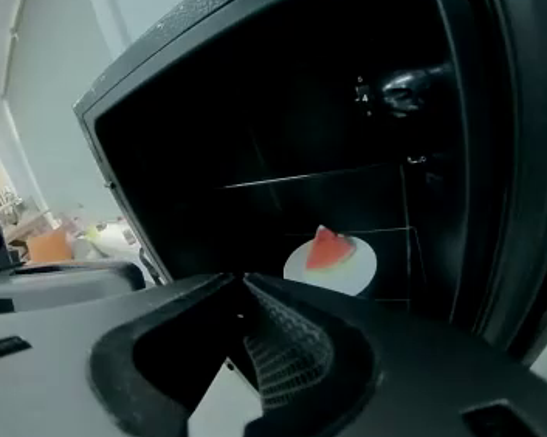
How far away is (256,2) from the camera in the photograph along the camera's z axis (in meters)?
0.091

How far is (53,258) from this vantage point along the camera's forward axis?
59.50 inches

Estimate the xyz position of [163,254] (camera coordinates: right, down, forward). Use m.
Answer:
(-0.149, 0.055, 0.307)

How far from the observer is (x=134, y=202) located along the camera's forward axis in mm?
262

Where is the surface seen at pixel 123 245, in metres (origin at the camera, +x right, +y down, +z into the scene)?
(-1.036, 0.233, 1.472)

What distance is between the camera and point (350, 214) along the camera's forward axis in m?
0.496

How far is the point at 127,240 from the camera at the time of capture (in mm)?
1459

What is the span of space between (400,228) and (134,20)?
863mm

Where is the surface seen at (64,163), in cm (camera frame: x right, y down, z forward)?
(-165.4, -35.1, 139.8)

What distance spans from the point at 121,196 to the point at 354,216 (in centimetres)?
43.0

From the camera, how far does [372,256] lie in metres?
0.399

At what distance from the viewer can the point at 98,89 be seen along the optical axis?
0.170 m

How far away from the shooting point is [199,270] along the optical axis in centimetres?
36.2

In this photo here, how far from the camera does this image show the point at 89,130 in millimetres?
213
